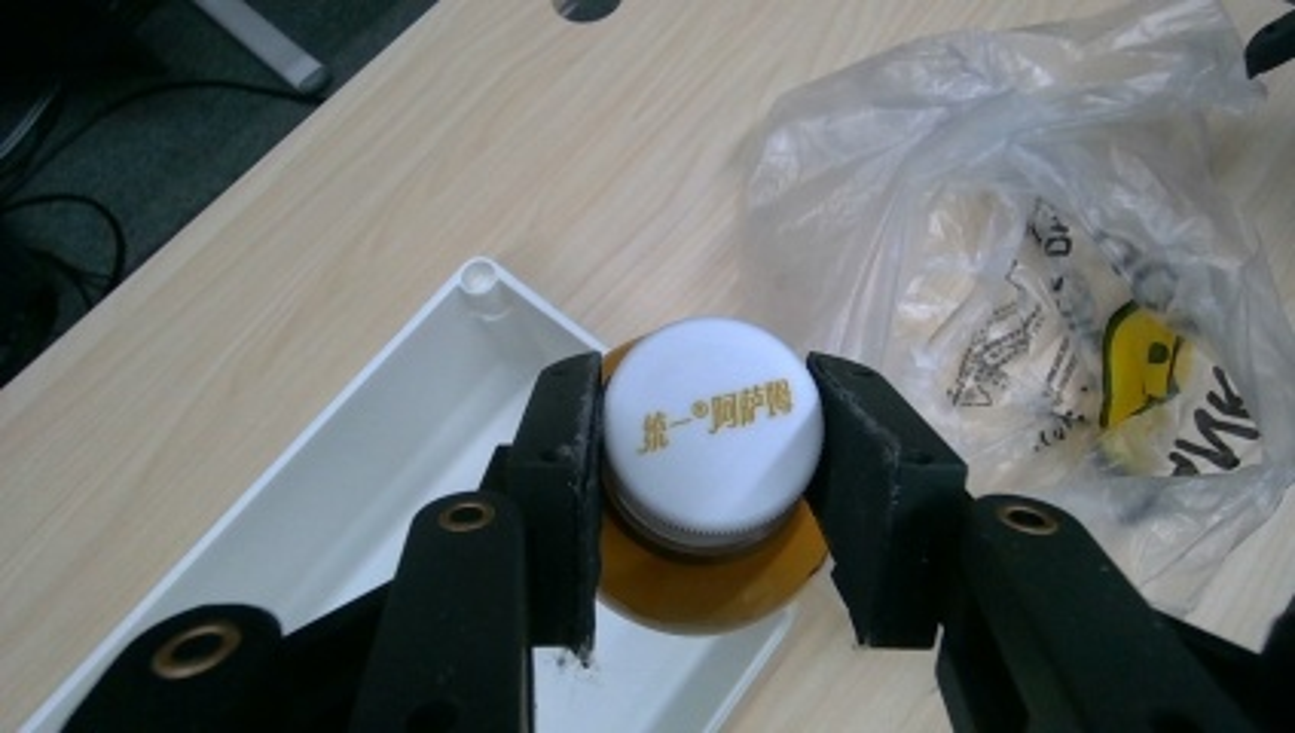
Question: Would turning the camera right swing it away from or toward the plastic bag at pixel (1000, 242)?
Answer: toward

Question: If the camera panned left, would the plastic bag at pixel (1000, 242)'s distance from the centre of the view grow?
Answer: yes

